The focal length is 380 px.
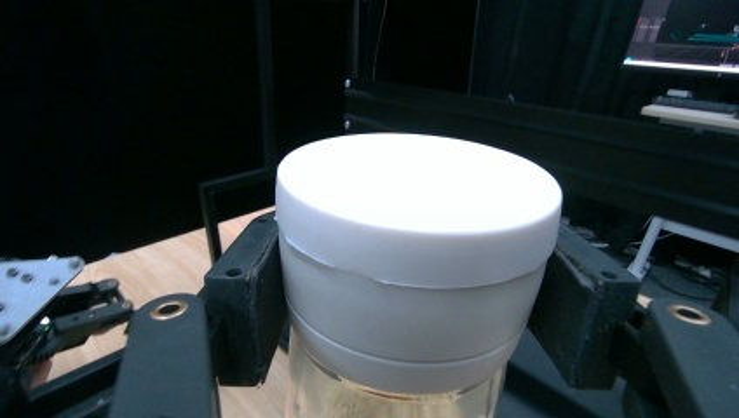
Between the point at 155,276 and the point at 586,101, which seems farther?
the point at 586,101

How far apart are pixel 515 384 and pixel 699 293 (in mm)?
2128

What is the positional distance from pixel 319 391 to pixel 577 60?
2.43m

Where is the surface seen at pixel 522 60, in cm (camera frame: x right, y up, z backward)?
(70.5, 68.6, -173.8)

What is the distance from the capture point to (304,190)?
67 mm

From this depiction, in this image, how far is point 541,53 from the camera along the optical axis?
186.2cm

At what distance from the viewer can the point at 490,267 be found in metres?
0.06

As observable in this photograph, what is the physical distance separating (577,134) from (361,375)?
248 mm

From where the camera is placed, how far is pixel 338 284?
0.213 ft

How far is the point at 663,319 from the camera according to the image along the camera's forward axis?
61 millimetres

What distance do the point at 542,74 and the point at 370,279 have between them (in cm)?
221.6

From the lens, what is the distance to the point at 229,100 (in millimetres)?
1022

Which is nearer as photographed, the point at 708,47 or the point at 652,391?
the point at 652,391

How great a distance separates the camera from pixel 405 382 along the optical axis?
6.9cm

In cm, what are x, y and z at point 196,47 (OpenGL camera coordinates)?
(-42.3, 39.5, -92.3)

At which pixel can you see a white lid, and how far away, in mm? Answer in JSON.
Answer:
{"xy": [417, 227], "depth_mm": 59}

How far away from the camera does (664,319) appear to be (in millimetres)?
61

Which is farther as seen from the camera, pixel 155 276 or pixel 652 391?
pixel 155 276
